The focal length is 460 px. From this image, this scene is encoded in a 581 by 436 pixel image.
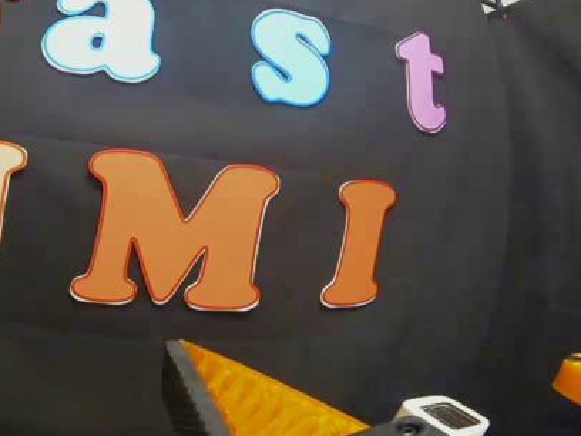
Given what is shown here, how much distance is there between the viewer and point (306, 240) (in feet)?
2.89

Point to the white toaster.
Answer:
(443, 416)

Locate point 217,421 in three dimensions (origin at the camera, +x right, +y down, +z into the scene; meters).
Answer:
(-0.012, 0.059, 0.109)

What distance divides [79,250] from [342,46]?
758 mm

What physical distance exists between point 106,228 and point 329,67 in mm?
613

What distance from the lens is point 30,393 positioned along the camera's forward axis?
0.66 m

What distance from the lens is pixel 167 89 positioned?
0.77m

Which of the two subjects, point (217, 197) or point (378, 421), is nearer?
point (217, 197)

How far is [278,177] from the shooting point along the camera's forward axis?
0.86 m

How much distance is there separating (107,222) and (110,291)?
0.431 ft

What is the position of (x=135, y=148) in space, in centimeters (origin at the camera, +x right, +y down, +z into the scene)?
(-26.1, -13.4, 73.3)

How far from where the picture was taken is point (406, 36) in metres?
1.13

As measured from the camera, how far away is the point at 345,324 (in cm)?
93.3

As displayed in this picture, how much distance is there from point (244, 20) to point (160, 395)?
85.1cm

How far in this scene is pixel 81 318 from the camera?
686 millimetres

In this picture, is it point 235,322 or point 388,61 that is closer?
point 235,322

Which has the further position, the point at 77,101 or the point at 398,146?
the point at 398,146

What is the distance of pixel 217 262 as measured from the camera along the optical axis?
792mm
